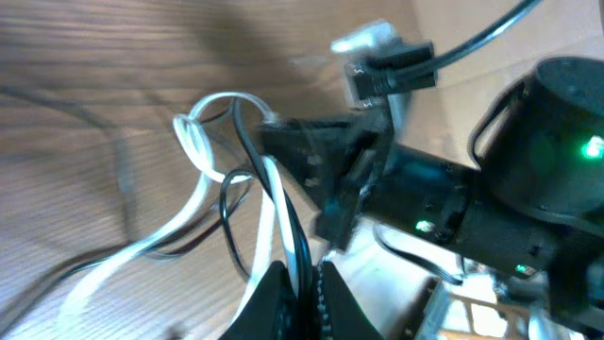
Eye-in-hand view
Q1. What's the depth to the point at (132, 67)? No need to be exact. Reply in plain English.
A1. That's 250 millimeters.

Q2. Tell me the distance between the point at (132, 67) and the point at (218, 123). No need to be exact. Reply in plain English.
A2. 86 millimeters

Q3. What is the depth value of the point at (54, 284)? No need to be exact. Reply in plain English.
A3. The camera is 193 millimeters from the point at (54, 284).

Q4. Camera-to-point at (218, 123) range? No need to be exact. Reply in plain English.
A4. Close to 301 millimeters.

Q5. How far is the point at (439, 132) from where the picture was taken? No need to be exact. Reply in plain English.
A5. Close to 748 millimeters.

